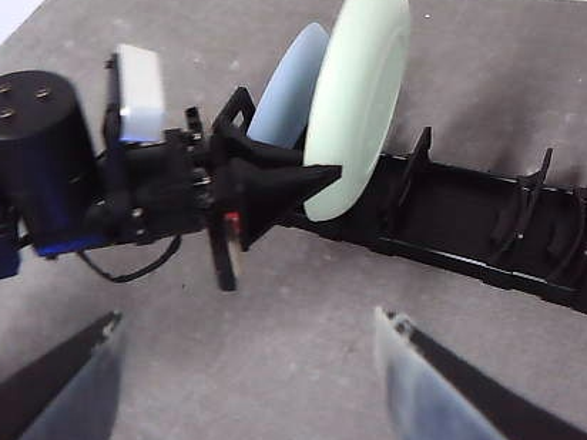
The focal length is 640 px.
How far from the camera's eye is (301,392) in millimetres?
576

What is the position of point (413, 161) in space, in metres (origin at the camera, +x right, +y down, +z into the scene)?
(0.116, -0.057, 0.624)

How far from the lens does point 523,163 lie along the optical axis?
67.6 centimetres

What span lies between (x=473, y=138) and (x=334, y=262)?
211 mm

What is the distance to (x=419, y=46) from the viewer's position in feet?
2.664

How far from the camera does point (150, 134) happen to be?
0.391m

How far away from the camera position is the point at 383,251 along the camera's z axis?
2.103ft

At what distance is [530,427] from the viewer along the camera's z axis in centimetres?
9.0

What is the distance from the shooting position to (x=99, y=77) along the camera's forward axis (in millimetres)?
907

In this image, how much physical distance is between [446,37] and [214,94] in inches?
11.94

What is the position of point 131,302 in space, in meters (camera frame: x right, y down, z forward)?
(-0.169, 0.087, 0.668)

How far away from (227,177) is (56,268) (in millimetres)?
387

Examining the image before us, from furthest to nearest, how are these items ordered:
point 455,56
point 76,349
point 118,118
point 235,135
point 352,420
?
point 455,56
point 352,420
point 235,135
point 118,118
point 76,349

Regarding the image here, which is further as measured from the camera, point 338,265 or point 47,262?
point 47,262

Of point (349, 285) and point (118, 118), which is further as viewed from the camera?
point (349, 285)

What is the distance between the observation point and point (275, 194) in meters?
0.426

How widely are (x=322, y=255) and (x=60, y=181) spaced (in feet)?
1.097

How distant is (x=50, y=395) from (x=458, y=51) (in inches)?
30.46

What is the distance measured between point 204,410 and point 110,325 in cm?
49.3

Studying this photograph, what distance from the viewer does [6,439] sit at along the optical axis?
79 mm

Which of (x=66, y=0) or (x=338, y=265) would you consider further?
(x=66, y=0)

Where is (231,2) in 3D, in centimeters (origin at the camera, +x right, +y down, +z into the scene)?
(-9.3, -32.7, 95.3)

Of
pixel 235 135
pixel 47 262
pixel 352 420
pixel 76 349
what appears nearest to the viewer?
pixel 76 349
